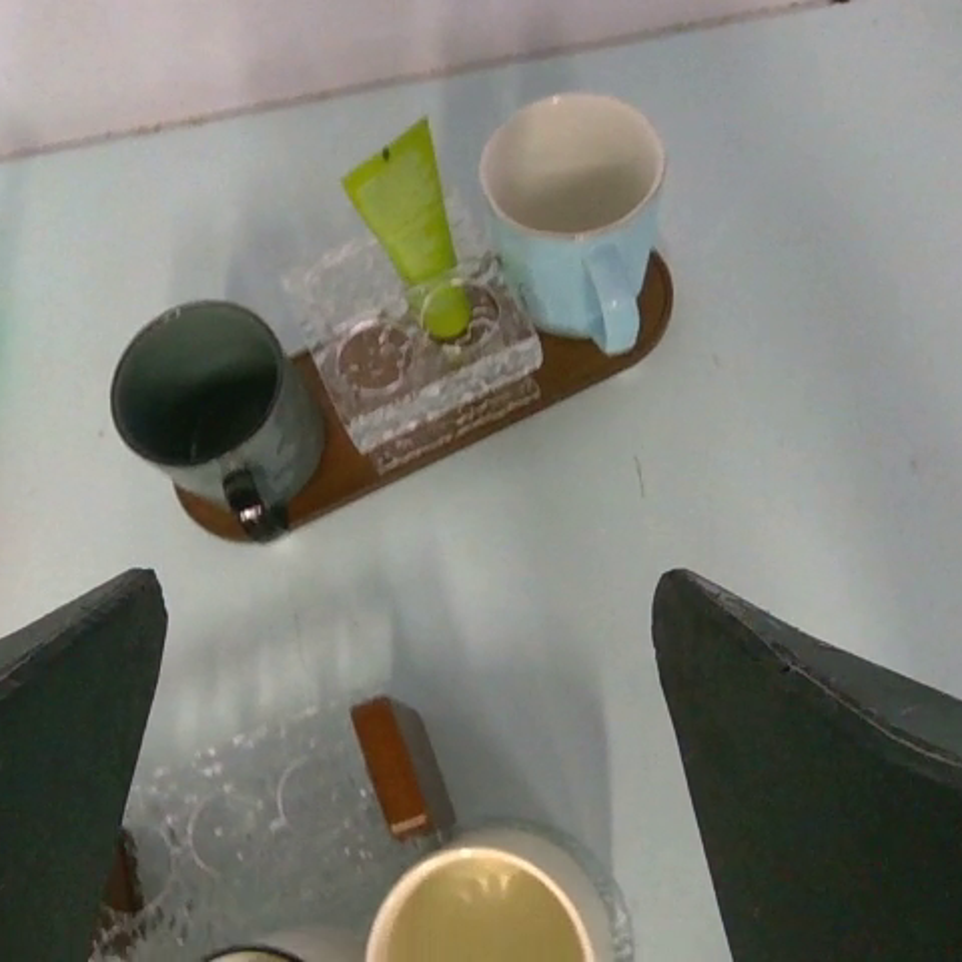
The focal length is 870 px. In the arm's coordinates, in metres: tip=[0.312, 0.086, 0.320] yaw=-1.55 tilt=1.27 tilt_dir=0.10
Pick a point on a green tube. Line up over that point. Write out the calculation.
Green tube: pixel (391, 185)
Spot straight below the gripper: (561, 742)
Offset right in the picture ~ -0.045 m
Offset up in the picture ~ 0.219 m
Picture right, in the arm's axes = (cos(yaw), sin(yaw)) = (cos(-1.55), sin(-1.55)) = (0.021, -1.000)
Picture up, in the arm's axes = (-sin(yaw), cos(yaw)) = (1.000, 0.021)
Move = offset right * picture right + offset up * picture up = -0.045 * (0.021, -1.000) + 0.219 * (1.000, 0.021) = (0.218, 0.050) m
Target = tip + move = (0.312, 0.086) + (0.218, 0.050) = (0.530, 0.136) m
Length of the move = sqrt(0.218**2 + 0.050**2) = 0.224 m
Lined up already (within 0.02 m)? 0.224 >= 0.02, so no
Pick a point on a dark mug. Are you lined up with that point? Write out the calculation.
Dark mug: pixel (215, 411)
Spot straight below the gripper: (561, 742)
Offset right in the picture ~ -0.180 m
Offset up in the picture ~ 0.181 m
Picture right, in the arm's axes = (cos(yaw), sin(yaw)) = (cos(-1.55), sin(-1.55)) = (0.021, -1.000)
Picture up, in the arm's axes = (-sin(yaw), cos(yaw)) = (1.000, 0.021)
Move = offset right * picture right + offset up * picture up = -0.180 * (0.021, -1.000) + 0.181 * (1.000, 0.021) = (0.177, 0.184) m
Target = tip + move = (0.312, 0.086) + (0.177, 0.184) = (0.489, 0.270) m
Length of the move = sqrt(0.177**2 + 0.184**2) = 0.255 m
Lined up (within 0.02 m)? 0.255 >= 0.02, so no
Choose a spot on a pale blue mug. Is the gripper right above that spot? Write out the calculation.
Pale blue mug: pixel (574, 155)
Spot straight below the gripper: (561, 742)
Offset right in the picture ~ 0.032 m
Offset up in the picture ~ 0.269 m
Picture right, in the arm's axes = (cos(yaw), sin(yaw)) = (cos(-1.55), sin(-1.55)) = (0.021, -1.000)
Picture up, in the arm's axes = (-sin(yaw), cos(yaw)) = (1.000, 0.021)
Move = offset right * picture right + offset up * picture up = 0.032 * (0.021, -1.000) + 0.269 * (1.000, 0.021) = (0.270, -0.026) m
Target = tip + move = (0.312, 0.086) + (0.270, -0.026) = (0.582, 0.060) m
Length of the move = sqrt(0.270**2 + (-0.026)**2) = 0.271 m
Lined up (within 0.02 m)? 0.271 >= 0.02, so no
